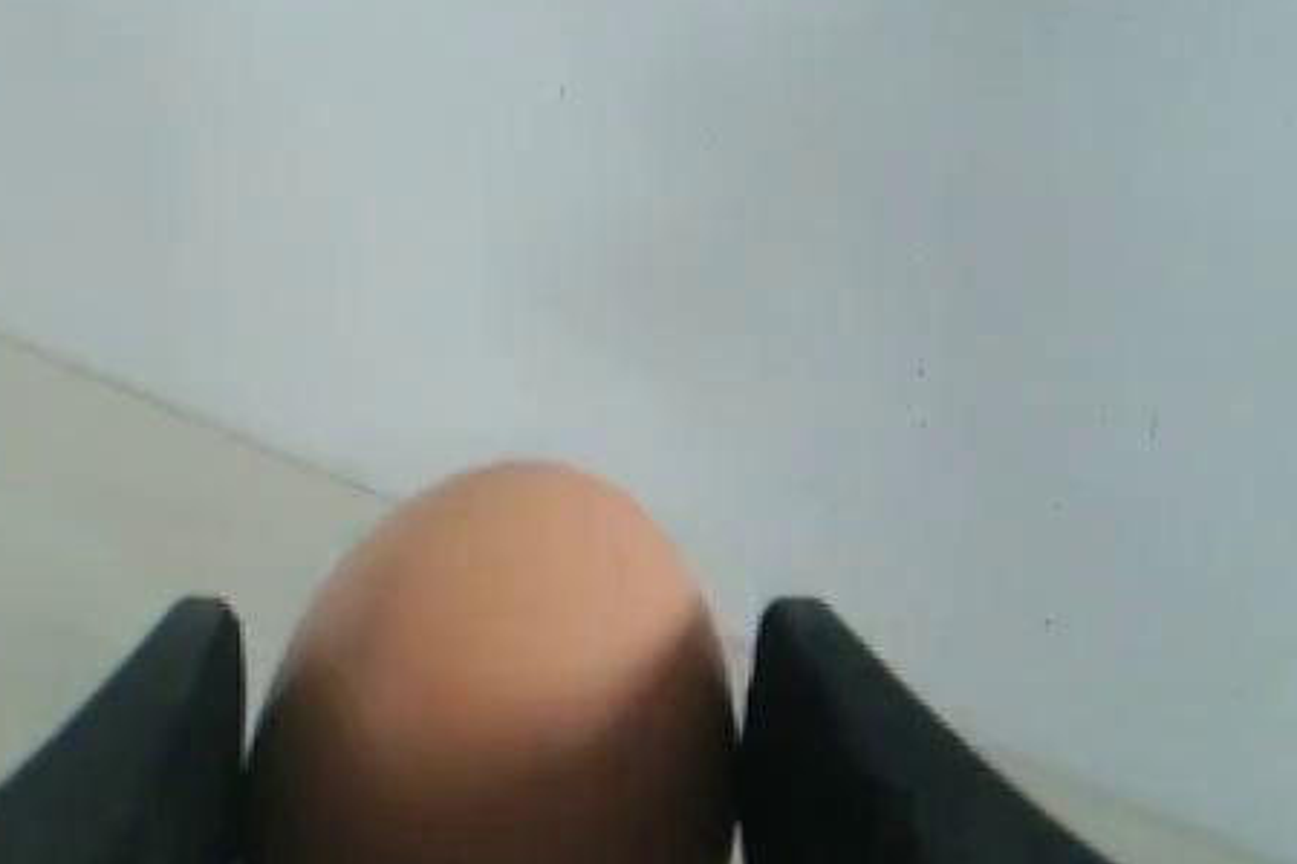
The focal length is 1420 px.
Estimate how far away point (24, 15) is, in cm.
65.7
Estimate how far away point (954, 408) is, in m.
0.416
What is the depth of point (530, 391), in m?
0.516
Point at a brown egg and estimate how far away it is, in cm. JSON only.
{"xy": [492, 850], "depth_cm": 10.1}
